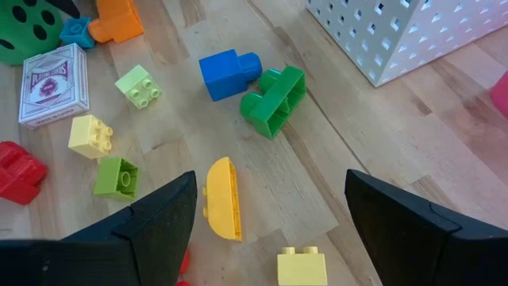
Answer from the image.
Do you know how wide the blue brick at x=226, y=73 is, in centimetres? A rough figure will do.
6 centimetres
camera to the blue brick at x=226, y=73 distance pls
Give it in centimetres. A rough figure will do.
25 centimetres
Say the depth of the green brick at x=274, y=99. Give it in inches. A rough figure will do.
9 inches
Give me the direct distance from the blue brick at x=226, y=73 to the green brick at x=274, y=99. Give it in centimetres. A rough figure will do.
6 centimetres
